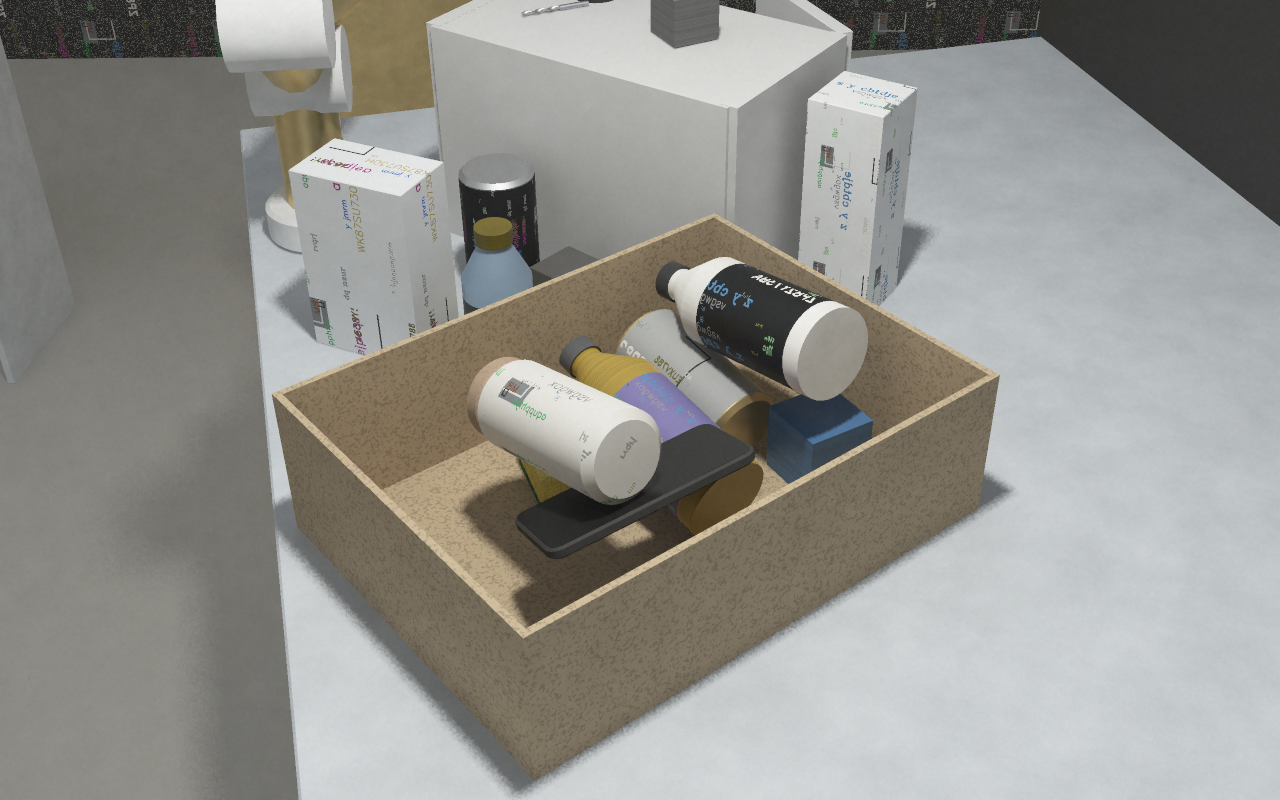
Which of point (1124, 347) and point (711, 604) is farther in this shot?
point (1124, 347)

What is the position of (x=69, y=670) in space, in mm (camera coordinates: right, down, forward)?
(-874, 414, 2243)

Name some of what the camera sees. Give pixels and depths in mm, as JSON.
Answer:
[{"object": "box", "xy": [374, 244], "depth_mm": 1174}, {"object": "block", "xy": [812, 434], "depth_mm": 1060}]

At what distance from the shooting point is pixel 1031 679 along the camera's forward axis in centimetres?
94.2

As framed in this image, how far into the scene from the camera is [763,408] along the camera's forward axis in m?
1.099

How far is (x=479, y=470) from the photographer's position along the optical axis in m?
1.117

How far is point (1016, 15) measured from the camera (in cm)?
410.1

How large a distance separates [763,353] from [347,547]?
1.042ft

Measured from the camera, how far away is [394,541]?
0.916 meters

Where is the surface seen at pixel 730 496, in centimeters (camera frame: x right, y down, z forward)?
(6.2, 6.7, 101.2)

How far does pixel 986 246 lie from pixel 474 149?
0.490 m

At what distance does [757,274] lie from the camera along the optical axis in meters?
1.070

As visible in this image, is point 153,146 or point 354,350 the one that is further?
point 153,146

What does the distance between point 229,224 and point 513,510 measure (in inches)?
98.29

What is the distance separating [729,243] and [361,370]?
0.329m

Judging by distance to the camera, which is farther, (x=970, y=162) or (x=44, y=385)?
(x=44, y=385)

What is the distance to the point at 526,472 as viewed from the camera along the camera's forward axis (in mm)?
1102

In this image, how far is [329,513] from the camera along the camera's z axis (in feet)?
3.277
